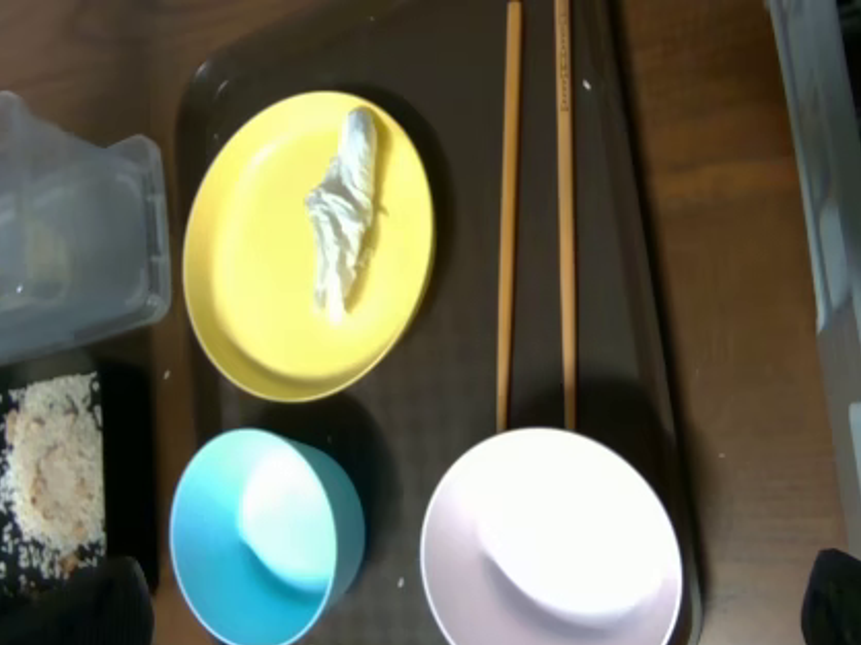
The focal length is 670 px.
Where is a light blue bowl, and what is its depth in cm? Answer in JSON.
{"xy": [256, 606], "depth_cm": 39.3}
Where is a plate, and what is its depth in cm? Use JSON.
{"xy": [293, 357], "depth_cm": 41.2}
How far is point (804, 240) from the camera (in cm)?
29.9
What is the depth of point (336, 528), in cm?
35.3
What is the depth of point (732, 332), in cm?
30.9
